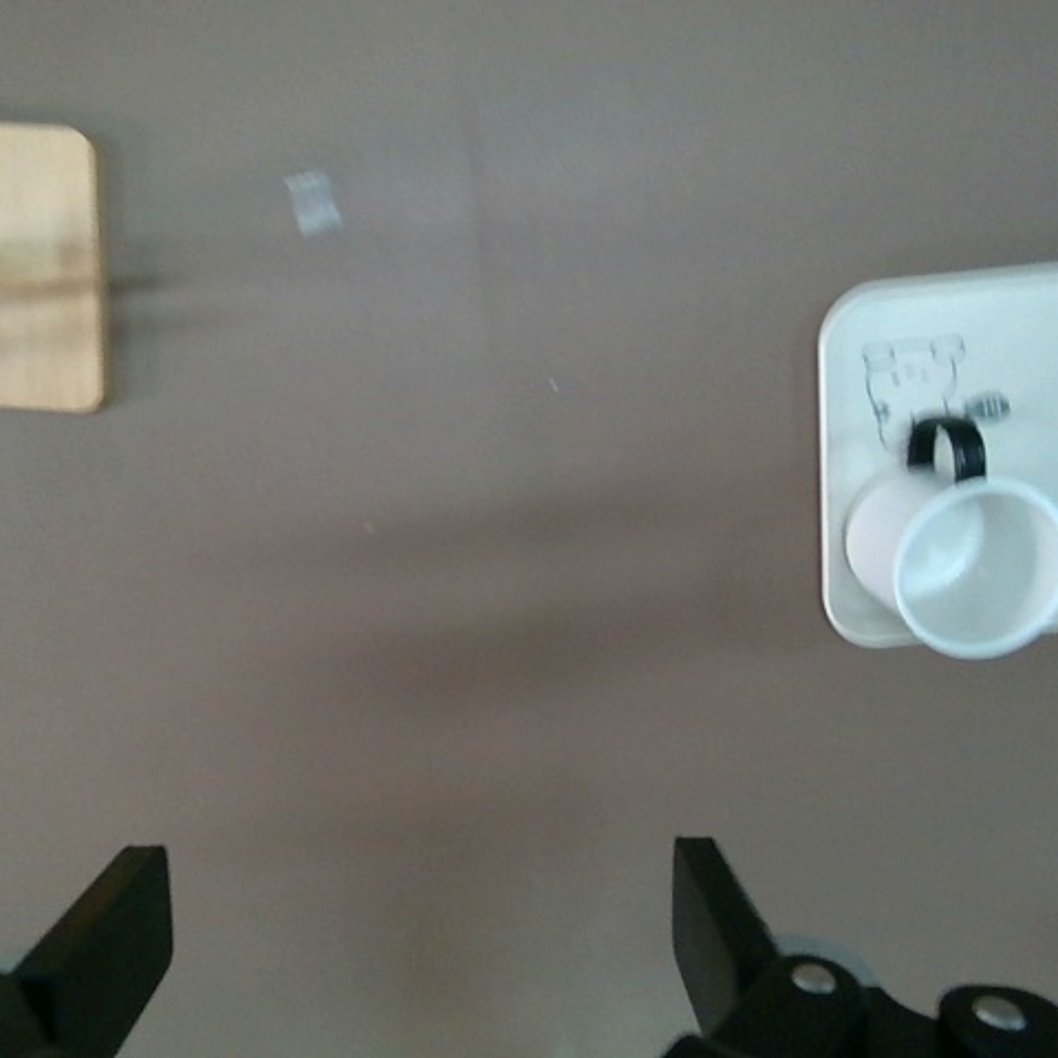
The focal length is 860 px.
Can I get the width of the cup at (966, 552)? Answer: approximately 4.6 in
